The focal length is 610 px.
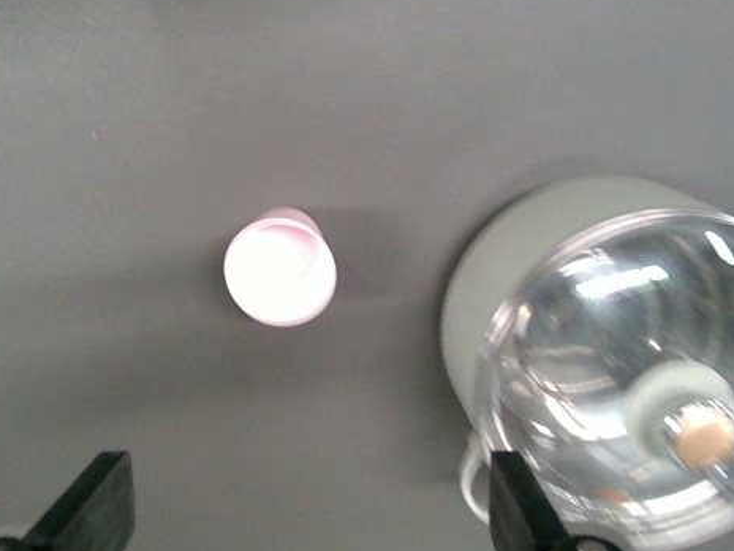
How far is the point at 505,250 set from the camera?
1.423ft

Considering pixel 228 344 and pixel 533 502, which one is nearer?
pixel 533 502

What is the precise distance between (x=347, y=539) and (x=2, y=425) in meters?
0.333

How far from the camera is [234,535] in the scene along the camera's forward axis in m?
0.582

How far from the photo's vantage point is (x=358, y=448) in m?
0.564

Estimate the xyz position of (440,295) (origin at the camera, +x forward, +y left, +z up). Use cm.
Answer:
(52.5, -6.2, -1.7)

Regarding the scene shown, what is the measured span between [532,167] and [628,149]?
79 millimetres

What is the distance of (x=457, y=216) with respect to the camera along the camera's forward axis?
50.5 centimetres

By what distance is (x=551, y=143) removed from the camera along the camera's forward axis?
493mm

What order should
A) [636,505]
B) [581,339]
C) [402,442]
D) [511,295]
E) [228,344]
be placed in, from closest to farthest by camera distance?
[511,295], [636,505], [581,339], [228,344], [402,442]

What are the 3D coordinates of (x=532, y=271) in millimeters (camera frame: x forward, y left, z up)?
(388, -103, 3)

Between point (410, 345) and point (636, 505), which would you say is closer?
point (636, 505)

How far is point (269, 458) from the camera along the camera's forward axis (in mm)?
560

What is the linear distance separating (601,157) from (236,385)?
361 millimetres

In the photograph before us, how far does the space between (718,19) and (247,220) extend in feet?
1.311

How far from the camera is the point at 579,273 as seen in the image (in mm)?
464

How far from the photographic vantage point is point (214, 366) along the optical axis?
528mm

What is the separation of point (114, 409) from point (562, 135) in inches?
17.52

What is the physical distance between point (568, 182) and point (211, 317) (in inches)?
12.10

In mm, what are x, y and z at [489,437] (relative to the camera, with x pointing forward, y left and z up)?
(428, -84, -111)

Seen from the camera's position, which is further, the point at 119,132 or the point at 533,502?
the point at 119,132

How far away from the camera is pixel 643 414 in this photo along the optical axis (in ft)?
1.230

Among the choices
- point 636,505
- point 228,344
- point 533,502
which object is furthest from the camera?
point 228,344
